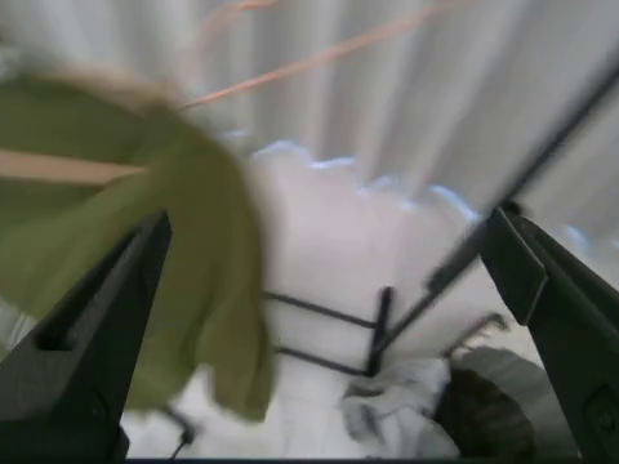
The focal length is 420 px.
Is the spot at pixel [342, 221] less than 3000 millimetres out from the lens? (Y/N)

Y

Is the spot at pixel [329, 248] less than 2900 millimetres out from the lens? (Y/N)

Y

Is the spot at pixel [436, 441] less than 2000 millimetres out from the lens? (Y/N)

Y

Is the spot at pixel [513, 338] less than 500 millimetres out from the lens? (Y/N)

N

